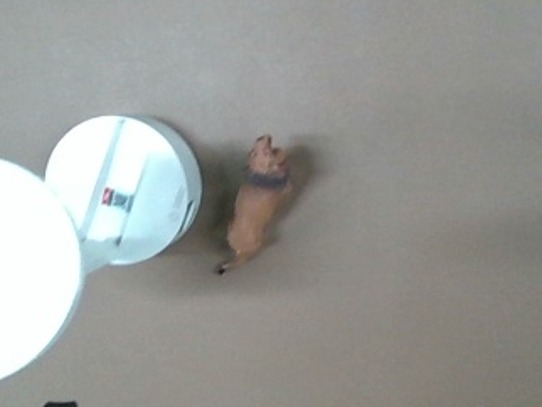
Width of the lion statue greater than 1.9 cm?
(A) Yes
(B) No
(A) Yes
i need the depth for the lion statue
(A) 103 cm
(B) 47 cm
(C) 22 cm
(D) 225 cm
(B) 47 cm
